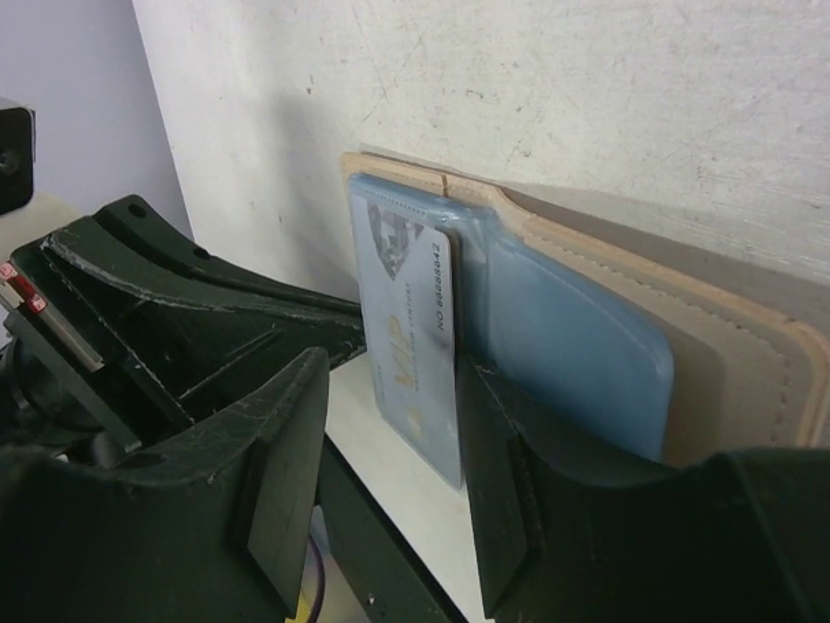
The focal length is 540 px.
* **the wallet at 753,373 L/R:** right
